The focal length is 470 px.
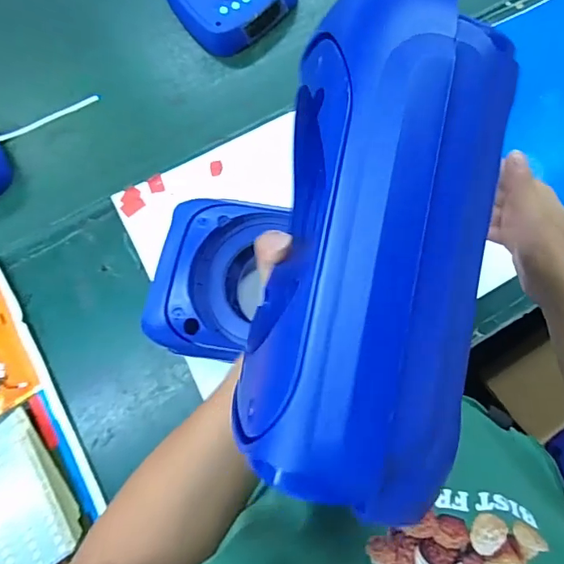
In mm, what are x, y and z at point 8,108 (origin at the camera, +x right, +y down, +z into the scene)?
(-478, -326, 932)

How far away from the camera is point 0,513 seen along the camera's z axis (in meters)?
0.598

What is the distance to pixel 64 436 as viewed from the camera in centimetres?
61.5

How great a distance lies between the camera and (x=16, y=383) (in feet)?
2.070

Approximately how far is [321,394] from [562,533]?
0.223 metres

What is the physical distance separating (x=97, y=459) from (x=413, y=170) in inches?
21.52

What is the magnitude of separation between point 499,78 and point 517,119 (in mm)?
485

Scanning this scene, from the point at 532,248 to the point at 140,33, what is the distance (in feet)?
2.996

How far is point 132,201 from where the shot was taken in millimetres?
644

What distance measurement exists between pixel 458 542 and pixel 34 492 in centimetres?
48.3

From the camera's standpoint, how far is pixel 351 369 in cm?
18.9

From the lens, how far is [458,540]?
0.258m

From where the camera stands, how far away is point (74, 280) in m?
0.643

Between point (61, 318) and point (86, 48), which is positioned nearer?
point (61, 318)

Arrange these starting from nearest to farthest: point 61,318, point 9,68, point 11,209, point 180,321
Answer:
point 180,321
point 61,318
point 11,209
point 9,68

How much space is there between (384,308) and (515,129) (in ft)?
1.789

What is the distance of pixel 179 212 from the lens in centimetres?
53.9

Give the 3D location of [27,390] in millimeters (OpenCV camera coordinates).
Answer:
(-272, 112, 627)

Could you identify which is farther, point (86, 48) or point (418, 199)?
point (86, 48)

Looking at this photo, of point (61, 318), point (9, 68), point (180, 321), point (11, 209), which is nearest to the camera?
point (180, 321)

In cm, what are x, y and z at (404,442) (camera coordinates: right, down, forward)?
(5.1, 6.3, 19.5)

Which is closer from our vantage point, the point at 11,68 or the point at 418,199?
the point at 418,199

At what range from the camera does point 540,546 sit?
0.805ft
